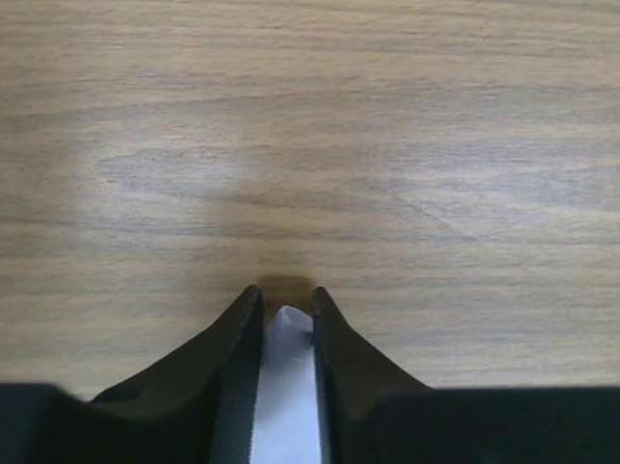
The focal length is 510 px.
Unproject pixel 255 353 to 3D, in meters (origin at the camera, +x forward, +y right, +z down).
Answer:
(0.122, -0.013, 0.029)

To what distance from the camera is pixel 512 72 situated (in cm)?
14.7

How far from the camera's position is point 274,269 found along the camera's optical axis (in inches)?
5.97

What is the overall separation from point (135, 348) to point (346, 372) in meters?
0.091

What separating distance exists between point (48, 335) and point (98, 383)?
2.1 centimetres

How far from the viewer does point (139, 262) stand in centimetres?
14.9

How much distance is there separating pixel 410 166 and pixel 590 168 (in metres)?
0.055

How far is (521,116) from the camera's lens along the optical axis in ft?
0.489

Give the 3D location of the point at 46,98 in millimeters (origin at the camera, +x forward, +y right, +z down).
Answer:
(140, -73, -37)

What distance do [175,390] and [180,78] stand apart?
95 millimetres

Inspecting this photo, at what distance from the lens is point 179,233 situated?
0.148 m

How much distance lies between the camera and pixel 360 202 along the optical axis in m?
0.150

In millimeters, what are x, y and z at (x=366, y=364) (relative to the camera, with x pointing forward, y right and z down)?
(87, 10, 23)

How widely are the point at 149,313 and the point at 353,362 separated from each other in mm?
84

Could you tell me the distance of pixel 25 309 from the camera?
0.489 feet

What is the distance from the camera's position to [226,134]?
14.5 centimetres

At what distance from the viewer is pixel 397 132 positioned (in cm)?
14.8

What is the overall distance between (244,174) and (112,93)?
0.043m
